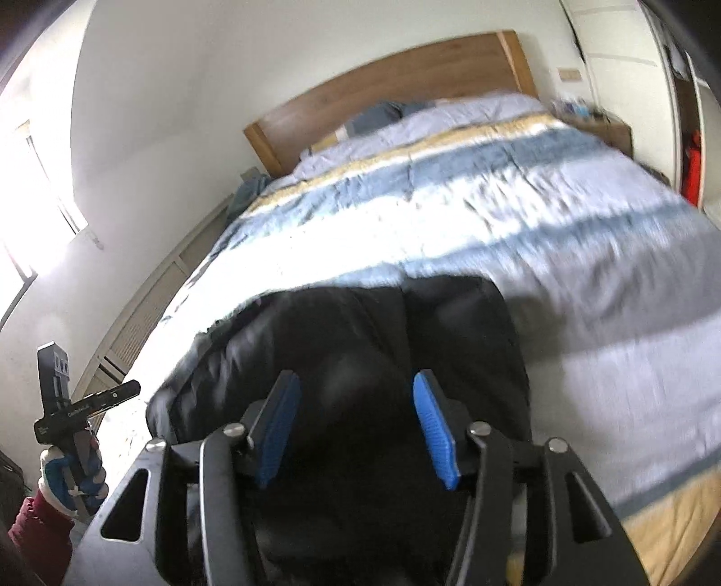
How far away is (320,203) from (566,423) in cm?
95.6

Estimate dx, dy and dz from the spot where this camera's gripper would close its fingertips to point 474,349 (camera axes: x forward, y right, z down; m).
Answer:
(0.107, 0.107, 0.005)

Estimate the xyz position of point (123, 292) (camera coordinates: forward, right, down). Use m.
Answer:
(1.143, -1.302, -0.060)

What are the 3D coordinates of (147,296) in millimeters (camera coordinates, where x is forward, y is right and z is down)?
(1291, -1228, -39)

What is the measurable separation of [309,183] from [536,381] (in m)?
1.332

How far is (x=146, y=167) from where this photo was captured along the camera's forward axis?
4.093 ft

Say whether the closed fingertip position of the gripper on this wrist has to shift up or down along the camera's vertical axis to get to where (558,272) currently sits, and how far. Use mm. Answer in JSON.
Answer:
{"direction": "up", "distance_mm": 81}

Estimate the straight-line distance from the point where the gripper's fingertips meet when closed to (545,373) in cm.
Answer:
23.6

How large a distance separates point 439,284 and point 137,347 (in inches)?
63.59

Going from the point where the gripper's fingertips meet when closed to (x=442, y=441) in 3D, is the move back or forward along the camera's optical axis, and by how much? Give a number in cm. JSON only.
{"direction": "back", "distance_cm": 5.4}

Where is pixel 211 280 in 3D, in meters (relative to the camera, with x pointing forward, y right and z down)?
(0.906, -0.525, -0.085)

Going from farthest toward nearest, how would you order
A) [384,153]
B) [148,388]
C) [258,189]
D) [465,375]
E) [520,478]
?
[258,189]
[384,153]
[148,388]
[465,375]
[520,478]

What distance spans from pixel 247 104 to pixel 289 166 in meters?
0.583

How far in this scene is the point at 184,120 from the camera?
1480mm

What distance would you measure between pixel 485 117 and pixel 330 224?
3.029ft

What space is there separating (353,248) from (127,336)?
1.390m

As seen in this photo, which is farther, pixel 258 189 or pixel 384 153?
pixel 258 189

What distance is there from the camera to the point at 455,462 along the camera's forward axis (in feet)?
0.207

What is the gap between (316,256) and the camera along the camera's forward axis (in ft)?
2.183

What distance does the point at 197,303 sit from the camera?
0.819m

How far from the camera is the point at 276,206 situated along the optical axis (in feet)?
4.029

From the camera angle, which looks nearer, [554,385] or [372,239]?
[554,385]

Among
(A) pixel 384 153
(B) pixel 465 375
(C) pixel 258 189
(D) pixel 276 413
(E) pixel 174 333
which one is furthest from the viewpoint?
(C) pixel 258 189

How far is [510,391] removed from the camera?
202 mm

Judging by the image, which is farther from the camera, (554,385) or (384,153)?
(384,153)

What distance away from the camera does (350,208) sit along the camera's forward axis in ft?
2.615

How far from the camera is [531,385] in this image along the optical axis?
9.53 inches
